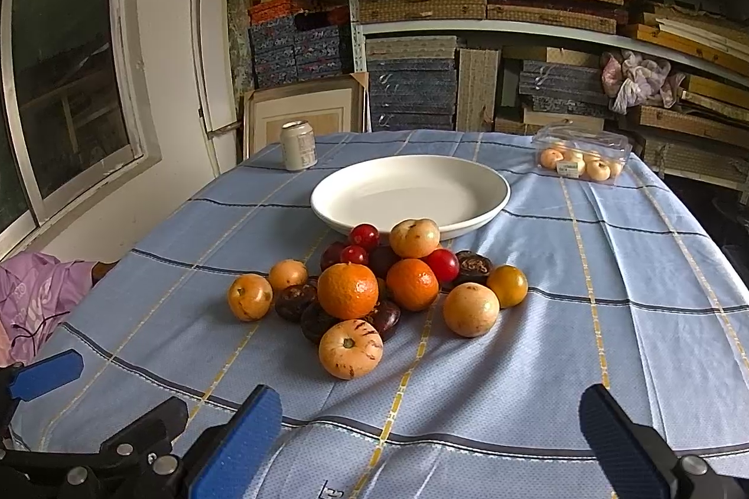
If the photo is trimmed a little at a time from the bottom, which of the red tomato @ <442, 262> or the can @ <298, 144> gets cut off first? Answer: The red tomato
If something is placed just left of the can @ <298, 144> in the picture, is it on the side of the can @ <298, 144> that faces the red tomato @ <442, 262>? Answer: No
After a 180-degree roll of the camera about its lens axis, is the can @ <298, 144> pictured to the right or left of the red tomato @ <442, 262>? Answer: Right
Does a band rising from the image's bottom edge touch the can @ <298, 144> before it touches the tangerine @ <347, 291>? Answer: No
